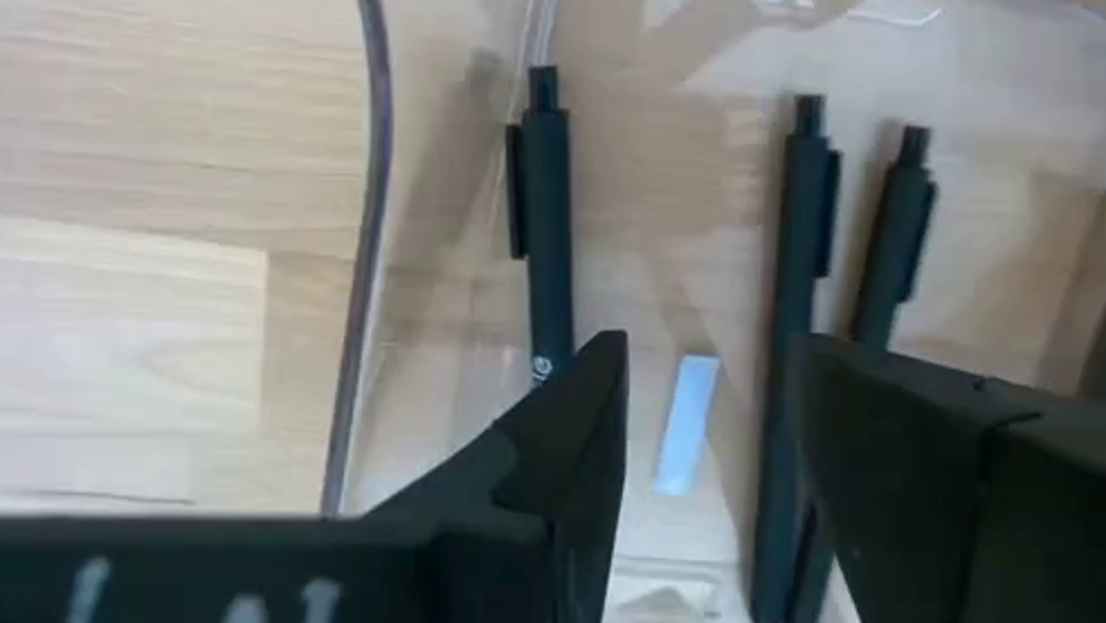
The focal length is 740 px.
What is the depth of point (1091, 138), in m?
0.178
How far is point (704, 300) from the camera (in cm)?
17.8
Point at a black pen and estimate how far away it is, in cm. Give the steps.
Location: (538, 140)
Endpoints: (510, 225), (570, 224)
Apparent span = sqrt((570 - 510)^2 + (225 - 224)^2) = 60 px
True span: about 1.4 cm
Distance from the camera = focal length * true span / apparent span = 740 * 1.4 / 60 = 17.3 cm
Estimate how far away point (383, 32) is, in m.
0.154
